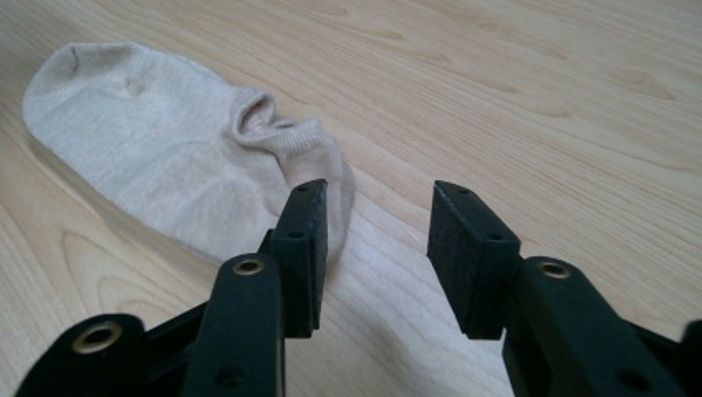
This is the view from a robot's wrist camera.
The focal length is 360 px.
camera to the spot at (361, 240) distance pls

Approx. 154 mm

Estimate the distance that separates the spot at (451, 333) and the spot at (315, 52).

Approx. 188 mm

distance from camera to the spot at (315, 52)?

Approx. 235 mm

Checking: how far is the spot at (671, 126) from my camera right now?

Approx. 207 mm

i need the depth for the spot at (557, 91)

Approx. 222 mm

